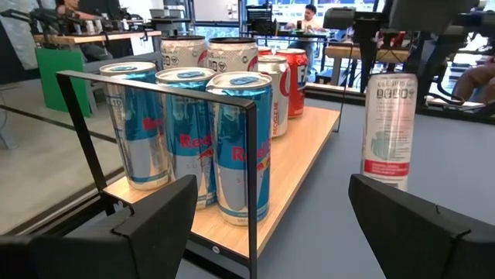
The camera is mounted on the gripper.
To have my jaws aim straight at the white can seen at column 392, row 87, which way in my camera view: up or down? up
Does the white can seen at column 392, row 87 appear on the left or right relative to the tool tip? right
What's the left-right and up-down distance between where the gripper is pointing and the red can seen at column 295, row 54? right by 0.07 m; up by 0.05 m
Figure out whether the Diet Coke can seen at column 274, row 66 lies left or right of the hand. right
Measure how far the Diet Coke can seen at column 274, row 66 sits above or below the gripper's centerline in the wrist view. up by 0.04 m
